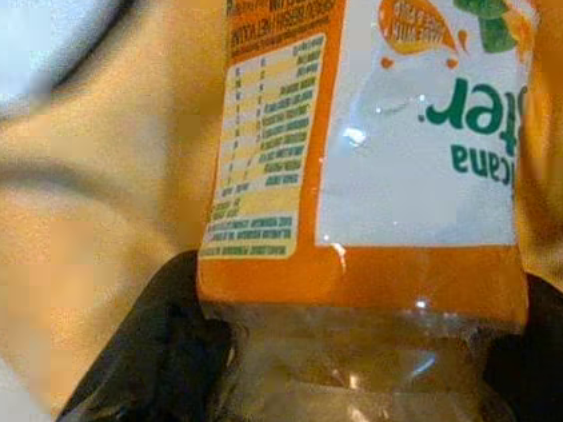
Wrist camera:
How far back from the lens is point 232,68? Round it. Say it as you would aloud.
Eight centimetres.
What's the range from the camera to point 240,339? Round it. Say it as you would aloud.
Eight centimetres.
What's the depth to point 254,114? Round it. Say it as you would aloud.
Eight centimetres.
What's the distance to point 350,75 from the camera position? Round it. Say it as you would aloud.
Seven centimetres.
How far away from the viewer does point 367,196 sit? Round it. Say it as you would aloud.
Seven centimetres.
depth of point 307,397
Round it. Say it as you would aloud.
Seven centimetres.
